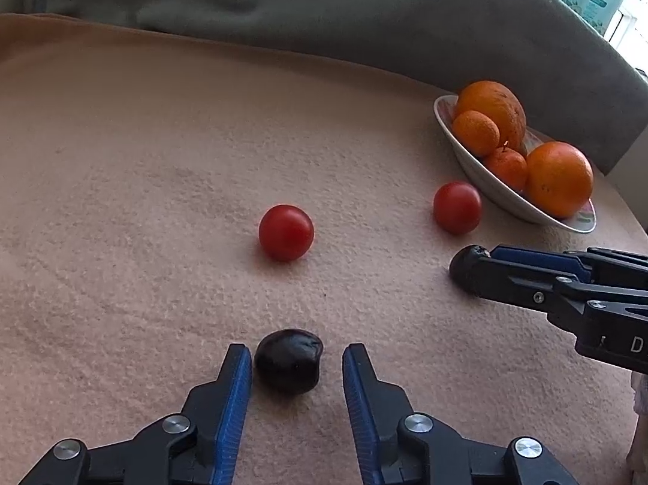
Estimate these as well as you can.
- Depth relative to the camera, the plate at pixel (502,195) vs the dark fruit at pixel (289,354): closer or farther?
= farther
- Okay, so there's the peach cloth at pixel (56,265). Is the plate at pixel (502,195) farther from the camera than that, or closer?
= farther
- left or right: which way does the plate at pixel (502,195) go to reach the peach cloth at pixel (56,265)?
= left
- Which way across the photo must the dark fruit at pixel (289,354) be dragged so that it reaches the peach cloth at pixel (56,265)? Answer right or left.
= left
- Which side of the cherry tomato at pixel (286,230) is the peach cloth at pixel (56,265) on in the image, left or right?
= left
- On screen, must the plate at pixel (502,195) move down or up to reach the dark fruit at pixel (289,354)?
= down
